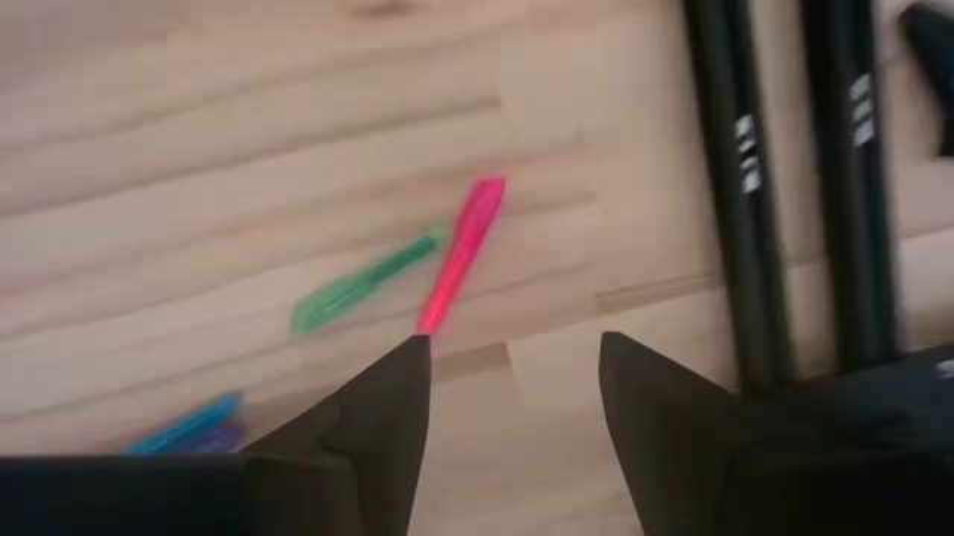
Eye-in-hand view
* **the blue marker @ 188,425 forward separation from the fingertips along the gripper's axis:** 10.5 centimetres
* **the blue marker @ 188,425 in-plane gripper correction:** left by 15.6 centimetres and down by 10.4 centimetres
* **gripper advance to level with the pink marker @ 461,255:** 13.2 centimetres
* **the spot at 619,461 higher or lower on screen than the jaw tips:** lower
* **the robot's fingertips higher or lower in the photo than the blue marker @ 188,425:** higher
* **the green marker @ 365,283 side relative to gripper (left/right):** left
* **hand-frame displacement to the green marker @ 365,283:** left by 6.5 centimetres, down by 3.6 centimetres and forward by 13.2 centimetres
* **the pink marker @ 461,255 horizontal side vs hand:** left
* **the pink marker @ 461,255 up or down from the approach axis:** down
